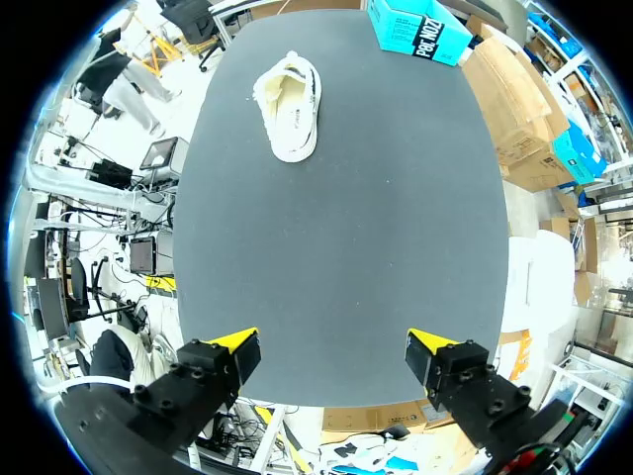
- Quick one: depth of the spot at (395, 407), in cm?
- Roughly 90.8 cm from the viewpoint.
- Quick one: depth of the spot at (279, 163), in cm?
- Roughly 33.3 cm from the viewpoint.
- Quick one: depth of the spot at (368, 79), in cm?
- Roughly 33.1 cm from the viewpoint.
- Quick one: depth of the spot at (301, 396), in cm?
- Roughly 33.1 cm from the viewpoint.
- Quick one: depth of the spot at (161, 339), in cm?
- Roughly 112.2 cm from the viewpoint.
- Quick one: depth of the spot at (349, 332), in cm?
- Roughly 32.9 cm from the viewpoint.
